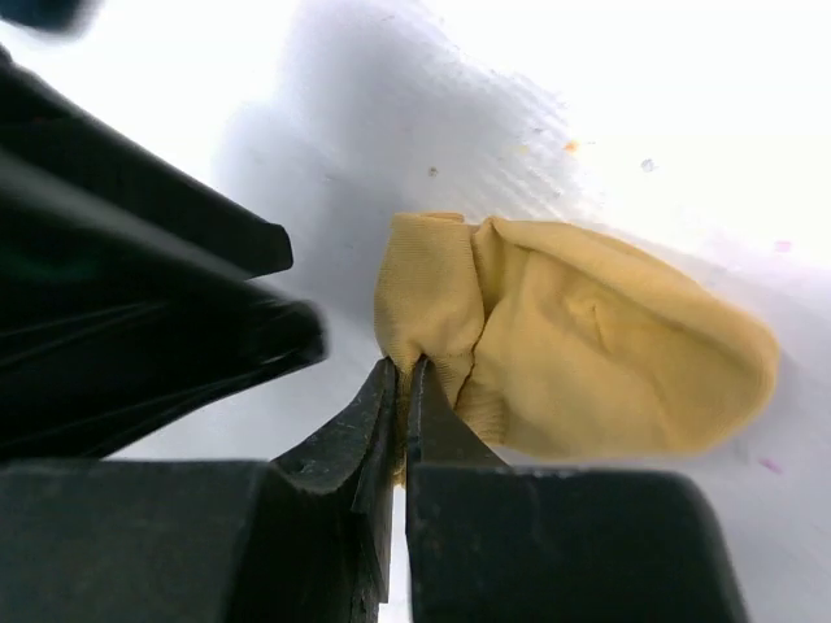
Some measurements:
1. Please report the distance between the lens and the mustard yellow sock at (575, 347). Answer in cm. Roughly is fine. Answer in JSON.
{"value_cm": 13}
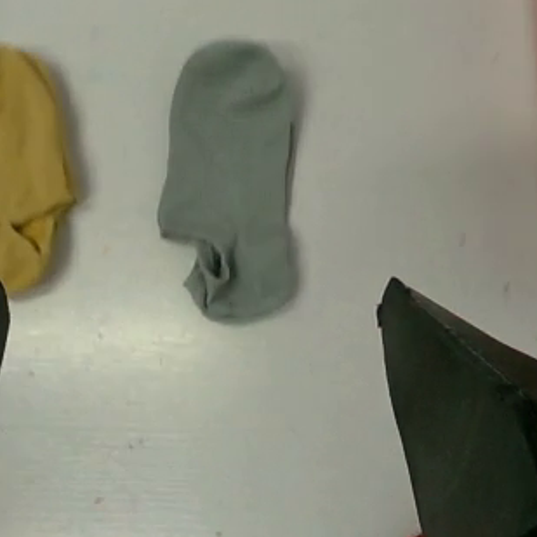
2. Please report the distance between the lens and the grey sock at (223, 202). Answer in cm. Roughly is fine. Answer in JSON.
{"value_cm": 42}
